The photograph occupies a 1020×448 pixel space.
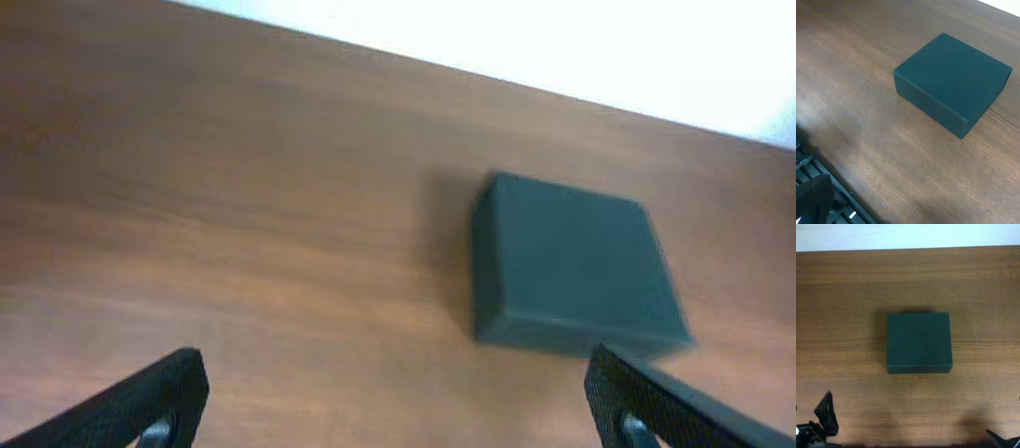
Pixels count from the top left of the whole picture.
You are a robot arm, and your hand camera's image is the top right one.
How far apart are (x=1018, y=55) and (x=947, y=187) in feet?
1.433

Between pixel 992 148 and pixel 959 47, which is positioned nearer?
pixel 992 148

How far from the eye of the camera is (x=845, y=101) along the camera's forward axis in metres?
0.535

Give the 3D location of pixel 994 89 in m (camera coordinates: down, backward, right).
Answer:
(-0.048, -0.407, 0.182)

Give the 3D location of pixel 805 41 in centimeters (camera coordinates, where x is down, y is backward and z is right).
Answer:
(-22.7, -68.3, -32.8)

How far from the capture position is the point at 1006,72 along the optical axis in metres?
0.427

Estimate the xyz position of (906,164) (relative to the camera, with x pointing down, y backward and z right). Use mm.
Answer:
(109, -428, -2)

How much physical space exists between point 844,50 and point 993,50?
45.7 centimetres

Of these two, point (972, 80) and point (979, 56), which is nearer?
point (972, 80)

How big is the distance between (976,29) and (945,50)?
0.803 ft

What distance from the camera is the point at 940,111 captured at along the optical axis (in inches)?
16.62

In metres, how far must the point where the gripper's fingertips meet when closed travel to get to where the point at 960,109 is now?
0.309

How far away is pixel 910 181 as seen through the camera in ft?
1.338

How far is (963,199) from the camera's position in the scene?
0.377m

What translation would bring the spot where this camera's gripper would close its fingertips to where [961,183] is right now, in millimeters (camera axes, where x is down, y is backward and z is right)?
(108, -299, 98)

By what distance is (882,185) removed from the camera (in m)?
0.410

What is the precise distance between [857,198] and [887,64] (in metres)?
0.360

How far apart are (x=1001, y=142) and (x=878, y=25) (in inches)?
21.39

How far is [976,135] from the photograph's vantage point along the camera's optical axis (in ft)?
1.454

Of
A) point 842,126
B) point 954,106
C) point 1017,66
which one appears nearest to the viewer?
point 954,106

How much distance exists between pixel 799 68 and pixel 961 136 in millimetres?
502

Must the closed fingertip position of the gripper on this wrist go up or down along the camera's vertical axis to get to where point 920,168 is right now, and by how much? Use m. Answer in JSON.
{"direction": "down", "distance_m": 0.084}

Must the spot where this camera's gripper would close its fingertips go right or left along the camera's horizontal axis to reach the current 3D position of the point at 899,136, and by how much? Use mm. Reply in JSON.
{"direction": "left", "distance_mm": 28}

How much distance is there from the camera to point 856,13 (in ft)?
2.451

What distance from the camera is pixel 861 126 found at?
1.609 ft

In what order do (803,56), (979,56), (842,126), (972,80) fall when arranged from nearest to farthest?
1. (972,80)
2. (979,56)
3. (842,126)
4. (803,56)

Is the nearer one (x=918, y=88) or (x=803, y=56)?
(x=918, y=88)
